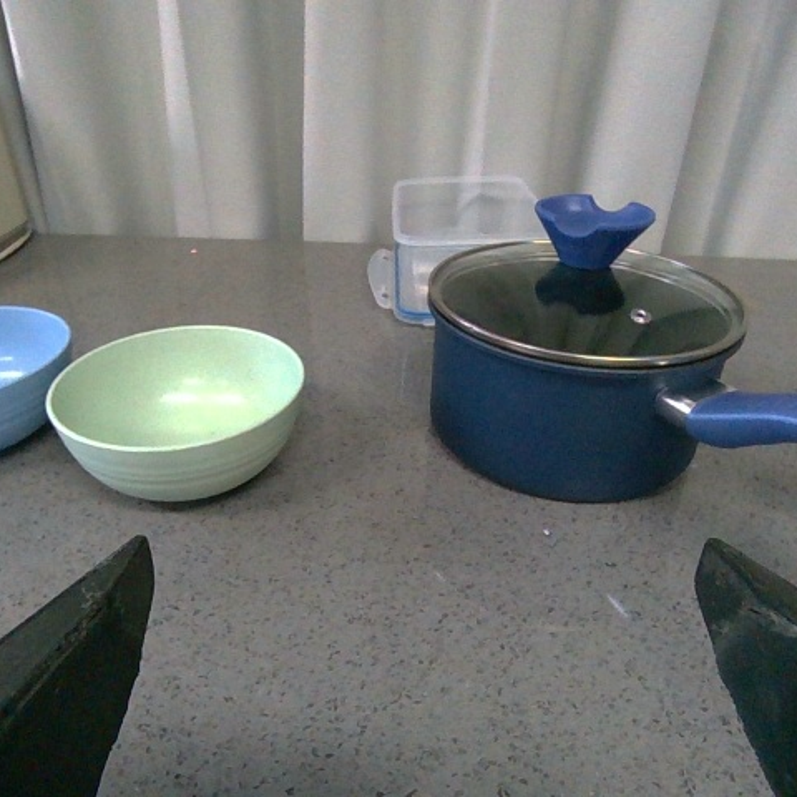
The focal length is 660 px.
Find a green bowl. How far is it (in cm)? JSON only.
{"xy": [178, 414], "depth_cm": 40.6}
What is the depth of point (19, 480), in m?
0.366
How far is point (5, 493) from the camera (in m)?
0.357
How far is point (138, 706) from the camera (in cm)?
24.8
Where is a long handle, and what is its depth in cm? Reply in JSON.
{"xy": [731, 419], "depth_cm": 27.8}
